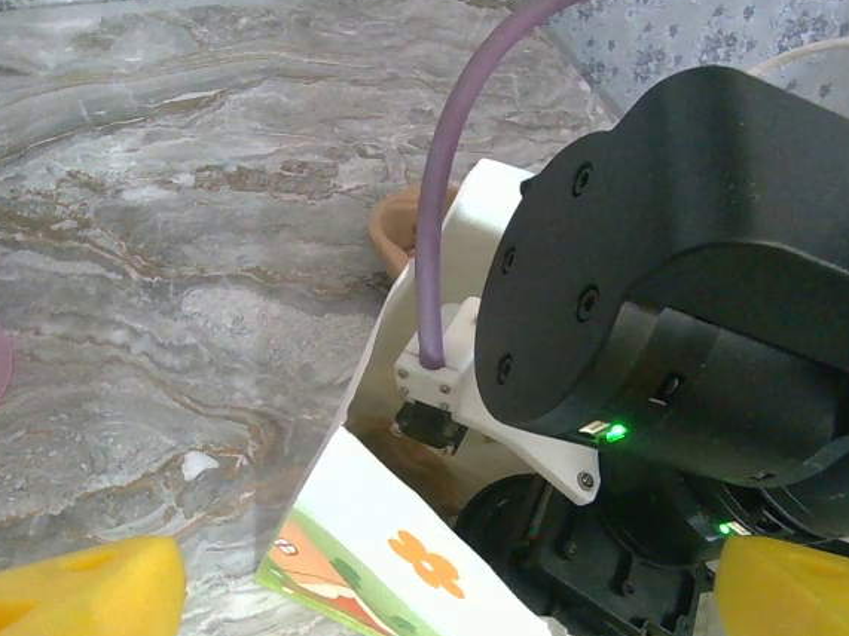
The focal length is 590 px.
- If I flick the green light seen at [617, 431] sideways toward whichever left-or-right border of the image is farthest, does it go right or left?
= left
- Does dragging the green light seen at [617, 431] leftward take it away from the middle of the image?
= no
